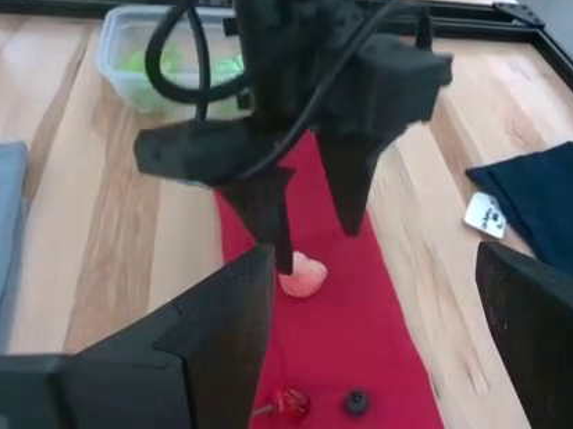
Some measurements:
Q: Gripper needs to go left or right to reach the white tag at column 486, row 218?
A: Right
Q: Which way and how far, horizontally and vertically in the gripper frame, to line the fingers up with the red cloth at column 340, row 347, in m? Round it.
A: 0.01 m left / 0.15 m down
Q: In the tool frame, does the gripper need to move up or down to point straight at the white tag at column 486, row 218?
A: Down
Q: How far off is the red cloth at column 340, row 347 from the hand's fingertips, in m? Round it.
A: 0.20 m
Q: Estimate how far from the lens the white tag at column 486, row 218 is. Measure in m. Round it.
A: 0.40 m
